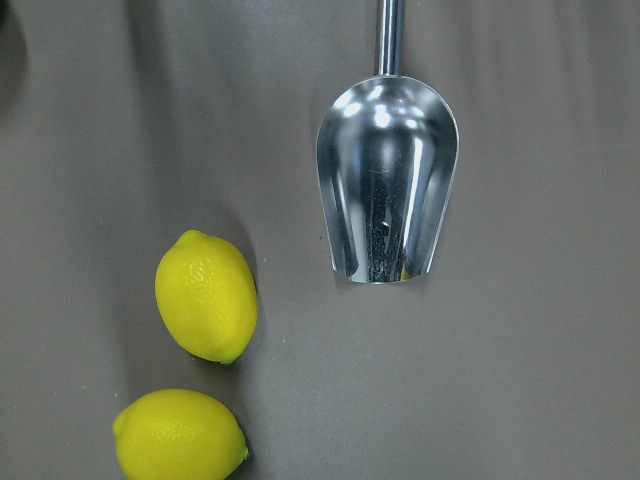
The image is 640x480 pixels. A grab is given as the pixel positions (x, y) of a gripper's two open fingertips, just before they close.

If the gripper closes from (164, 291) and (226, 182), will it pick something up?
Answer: No

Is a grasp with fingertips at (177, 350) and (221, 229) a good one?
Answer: Yes

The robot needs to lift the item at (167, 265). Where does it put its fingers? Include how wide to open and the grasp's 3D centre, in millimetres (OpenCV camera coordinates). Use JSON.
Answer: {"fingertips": [[180, 349], [243, 240]], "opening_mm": 88, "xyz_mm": [-76, 40, 320]}

